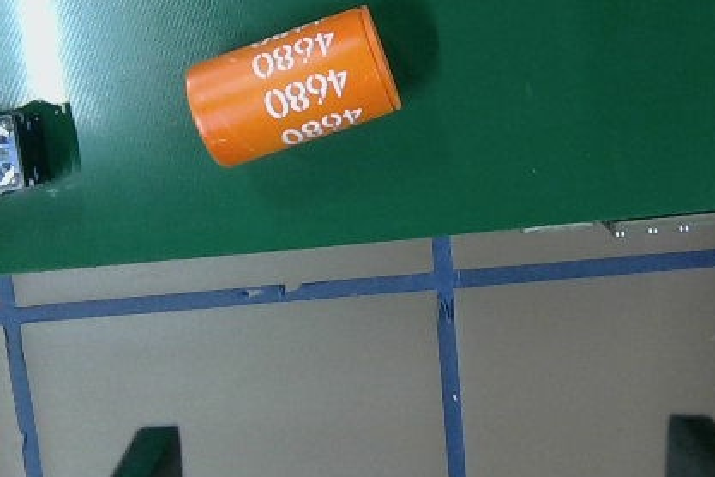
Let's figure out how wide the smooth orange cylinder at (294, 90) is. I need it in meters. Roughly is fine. 0.04 m.
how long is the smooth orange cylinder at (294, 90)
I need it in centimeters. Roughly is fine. 8 cm.
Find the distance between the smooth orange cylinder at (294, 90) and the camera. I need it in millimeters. 318 mm.
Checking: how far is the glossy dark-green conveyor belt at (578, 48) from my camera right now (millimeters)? 346 mm.
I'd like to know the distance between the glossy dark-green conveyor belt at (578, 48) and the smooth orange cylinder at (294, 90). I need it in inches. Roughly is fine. 5 in.
